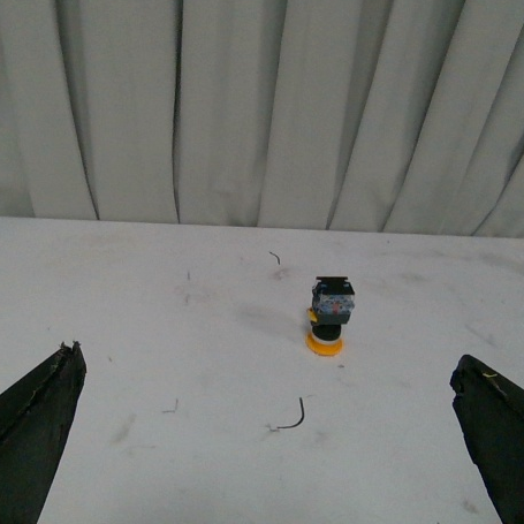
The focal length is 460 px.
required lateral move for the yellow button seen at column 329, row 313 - right
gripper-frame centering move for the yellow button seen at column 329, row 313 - right: 9.8 centimetres, down: 20.5 centimetres
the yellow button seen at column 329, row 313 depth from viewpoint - 44.7 centimetres
